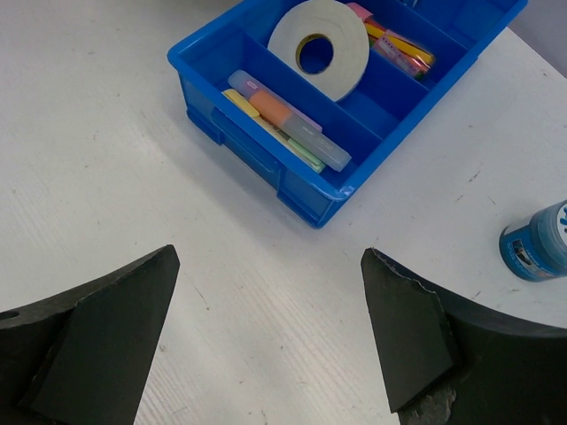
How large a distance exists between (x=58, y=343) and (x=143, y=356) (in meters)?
0.049

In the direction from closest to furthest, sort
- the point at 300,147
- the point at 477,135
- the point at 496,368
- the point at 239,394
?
the point at 496,368 → the point at 239,394 → the point at 300,147 → the point at 477,135

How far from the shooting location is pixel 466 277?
34.2 centimetres

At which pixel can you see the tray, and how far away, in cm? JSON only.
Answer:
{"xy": [240, 142], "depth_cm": 29.8}

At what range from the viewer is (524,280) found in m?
0.349

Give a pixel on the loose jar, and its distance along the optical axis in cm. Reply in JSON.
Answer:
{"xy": [540, 243], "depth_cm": 31.0}

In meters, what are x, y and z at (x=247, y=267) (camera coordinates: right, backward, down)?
(-0.033, -0.320, 0.046)

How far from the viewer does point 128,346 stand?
0.345ft

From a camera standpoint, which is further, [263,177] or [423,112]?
[263,177]

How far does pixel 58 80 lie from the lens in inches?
14.45

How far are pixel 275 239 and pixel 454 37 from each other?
35.5cm

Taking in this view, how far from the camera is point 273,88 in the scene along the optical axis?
0.363 meters

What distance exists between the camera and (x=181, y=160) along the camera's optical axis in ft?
1.149

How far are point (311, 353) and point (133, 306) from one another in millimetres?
223

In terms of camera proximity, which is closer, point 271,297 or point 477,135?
point 271,297

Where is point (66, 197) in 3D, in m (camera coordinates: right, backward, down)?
(-0.205, -0.323, -0.020)

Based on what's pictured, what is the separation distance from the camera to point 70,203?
1.055ft

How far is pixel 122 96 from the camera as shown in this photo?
1.211ft

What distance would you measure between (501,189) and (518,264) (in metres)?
0.090

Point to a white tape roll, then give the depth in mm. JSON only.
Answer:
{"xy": [341, 45], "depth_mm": 349}
